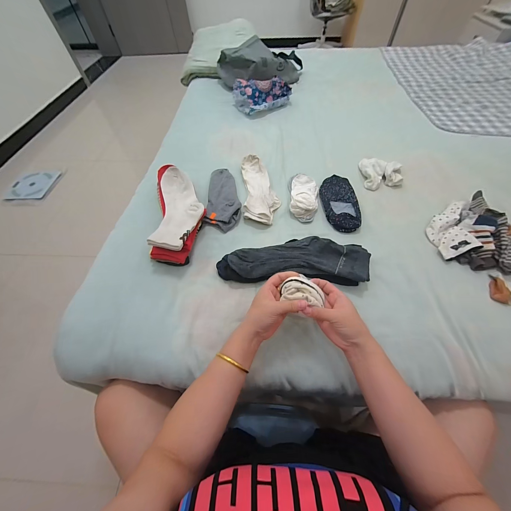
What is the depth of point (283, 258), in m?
0.453
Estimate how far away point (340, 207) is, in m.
0.582
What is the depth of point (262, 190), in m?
0.599
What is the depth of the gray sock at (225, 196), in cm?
59.7
